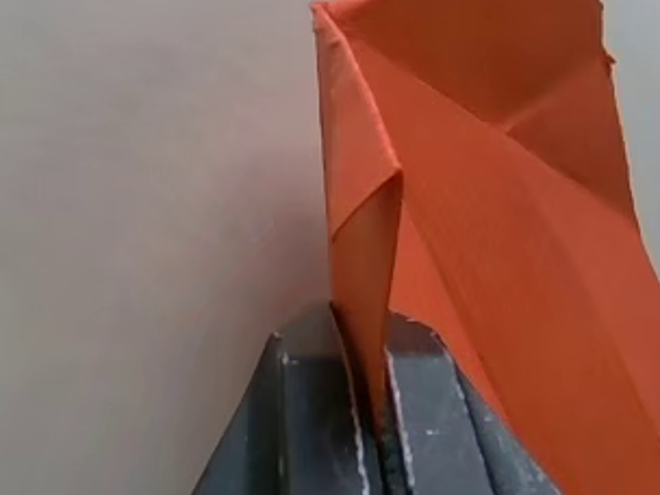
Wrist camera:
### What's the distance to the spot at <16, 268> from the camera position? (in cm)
Depth: 10 centimeters.

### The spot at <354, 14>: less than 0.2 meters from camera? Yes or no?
yes

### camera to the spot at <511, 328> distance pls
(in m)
Close to 0.14 meters.

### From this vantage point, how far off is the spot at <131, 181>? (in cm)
Its depth is about 12 centimeters.

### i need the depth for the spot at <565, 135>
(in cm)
Looks like 16 centimeters.

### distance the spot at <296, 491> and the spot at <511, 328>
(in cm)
That's roughly 8 centimeters.

